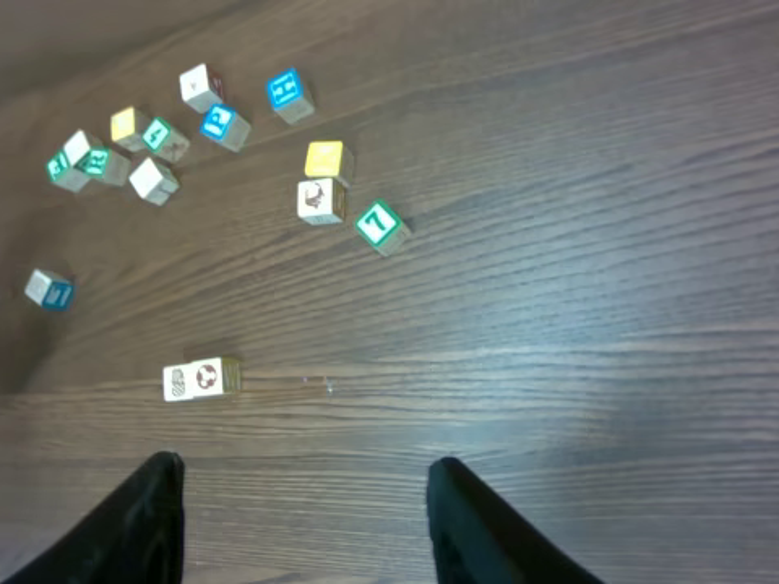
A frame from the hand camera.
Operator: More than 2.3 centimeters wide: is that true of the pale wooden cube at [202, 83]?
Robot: yes
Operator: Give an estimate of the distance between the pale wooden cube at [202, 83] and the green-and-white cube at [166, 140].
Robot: 6.4 centimeters
